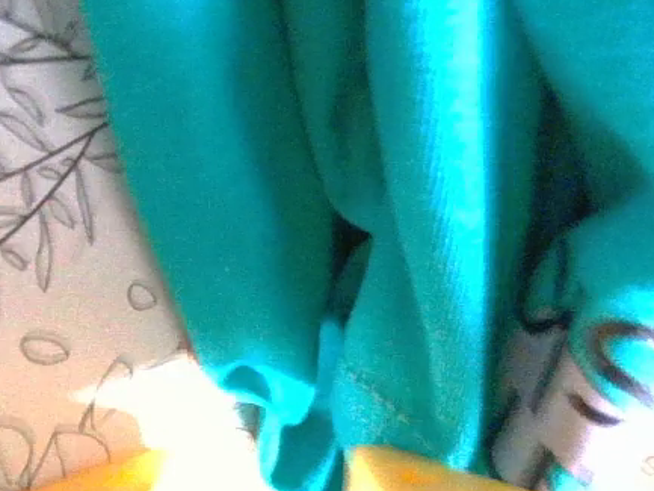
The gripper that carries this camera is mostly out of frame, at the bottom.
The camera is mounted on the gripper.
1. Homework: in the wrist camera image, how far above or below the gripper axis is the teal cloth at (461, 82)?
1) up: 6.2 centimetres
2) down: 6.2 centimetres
1)
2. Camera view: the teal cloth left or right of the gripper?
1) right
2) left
1)
